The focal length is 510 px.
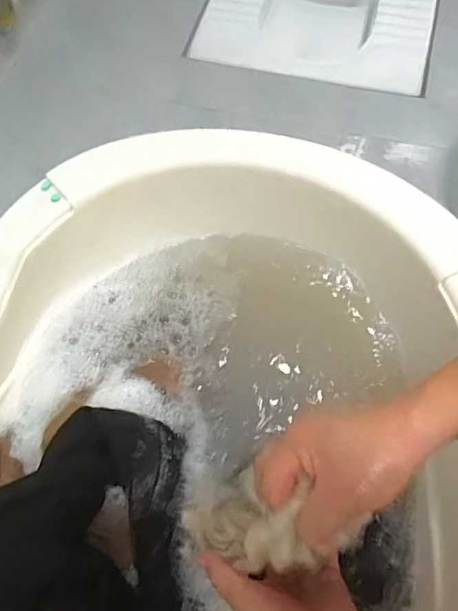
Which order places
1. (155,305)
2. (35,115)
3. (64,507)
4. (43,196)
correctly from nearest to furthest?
(64,507) → (43,196) → (155,305) → (35,115)

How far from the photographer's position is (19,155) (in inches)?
31.99

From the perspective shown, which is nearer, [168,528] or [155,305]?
[168,528]

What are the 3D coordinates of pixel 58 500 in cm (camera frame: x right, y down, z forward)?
(-15.6, 17.7, 47.6)

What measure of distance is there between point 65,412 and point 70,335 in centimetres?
9.3

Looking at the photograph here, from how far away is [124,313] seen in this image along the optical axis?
580mm

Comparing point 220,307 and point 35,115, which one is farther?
point 35,115

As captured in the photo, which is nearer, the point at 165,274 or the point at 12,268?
the point at 12,268

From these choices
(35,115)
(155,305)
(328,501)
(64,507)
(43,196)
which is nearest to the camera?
(328,501)

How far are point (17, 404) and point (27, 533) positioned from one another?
0.13m

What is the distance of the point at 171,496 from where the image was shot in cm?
49.2

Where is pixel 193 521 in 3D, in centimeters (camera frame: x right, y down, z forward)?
(-3.3, 19.8, 48.4)

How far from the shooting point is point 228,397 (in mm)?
528

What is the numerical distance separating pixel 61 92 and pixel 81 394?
1.951ft

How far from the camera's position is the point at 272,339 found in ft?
1.81

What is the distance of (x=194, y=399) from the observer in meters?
0.53

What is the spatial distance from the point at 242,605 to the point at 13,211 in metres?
0.42

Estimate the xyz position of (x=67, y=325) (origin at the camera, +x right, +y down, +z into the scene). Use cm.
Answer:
(-18.2, 2.2, 57.4)

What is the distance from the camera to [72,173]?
53.7 cm

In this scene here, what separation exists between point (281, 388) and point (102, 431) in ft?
0.60

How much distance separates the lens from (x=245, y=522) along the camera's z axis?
0.46m

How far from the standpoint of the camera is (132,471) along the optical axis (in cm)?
49.8

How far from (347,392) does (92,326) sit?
0.934 feet
